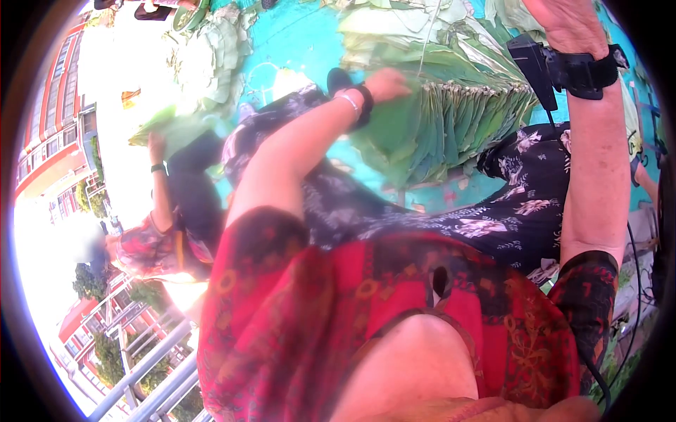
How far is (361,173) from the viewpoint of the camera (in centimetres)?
78.0

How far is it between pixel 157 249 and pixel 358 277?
0.82 metres

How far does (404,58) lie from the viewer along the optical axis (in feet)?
1.61

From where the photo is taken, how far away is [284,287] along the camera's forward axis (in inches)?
5.87

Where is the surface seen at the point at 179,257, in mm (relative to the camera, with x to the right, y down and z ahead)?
(-693, 200, 691)

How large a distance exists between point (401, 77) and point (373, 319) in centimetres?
46.7

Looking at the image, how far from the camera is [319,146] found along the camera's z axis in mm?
314

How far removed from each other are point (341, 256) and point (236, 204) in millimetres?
144

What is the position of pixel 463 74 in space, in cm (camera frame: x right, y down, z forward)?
(31.6, -36.5, 43.4)

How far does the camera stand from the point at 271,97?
81.7 centimetres

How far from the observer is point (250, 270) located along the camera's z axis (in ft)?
0.57

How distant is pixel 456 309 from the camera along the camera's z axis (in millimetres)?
169

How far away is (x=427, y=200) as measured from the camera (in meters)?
0.73

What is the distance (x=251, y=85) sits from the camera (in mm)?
831

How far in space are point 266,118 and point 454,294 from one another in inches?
15.36

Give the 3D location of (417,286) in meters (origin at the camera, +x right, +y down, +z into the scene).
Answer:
(0.070, 0.075, 0.195)
